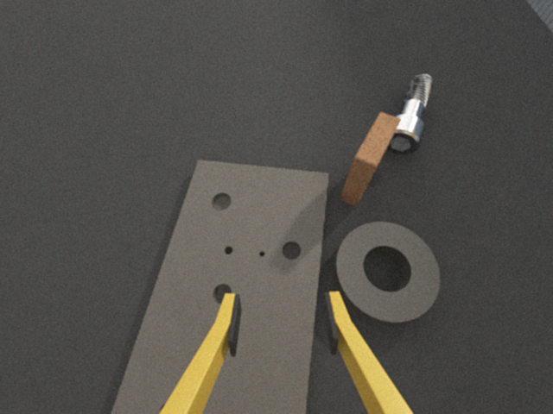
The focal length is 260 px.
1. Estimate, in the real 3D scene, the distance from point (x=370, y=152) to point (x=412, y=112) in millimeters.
about 94 mm
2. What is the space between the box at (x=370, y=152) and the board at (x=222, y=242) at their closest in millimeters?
about 12 mm
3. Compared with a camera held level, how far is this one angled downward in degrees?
about 65°
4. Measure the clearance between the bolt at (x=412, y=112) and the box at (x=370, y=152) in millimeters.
about 20 mm
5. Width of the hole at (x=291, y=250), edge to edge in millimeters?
about 14 mm
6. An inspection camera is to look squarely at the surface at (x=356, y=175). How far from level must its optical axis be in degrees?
about 0°
